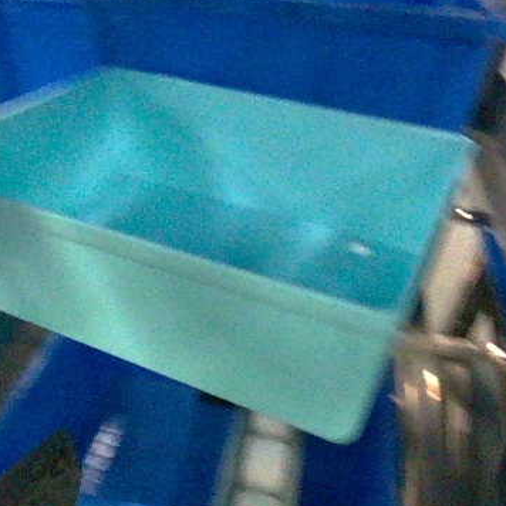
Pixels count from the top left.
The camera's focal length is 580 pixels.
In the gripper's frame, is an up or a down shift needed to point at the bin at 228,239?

down

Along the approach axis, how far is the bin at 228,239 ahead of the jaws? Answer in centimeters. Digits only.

38.8

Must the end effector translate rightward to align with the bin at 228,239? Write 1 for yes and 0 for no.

0

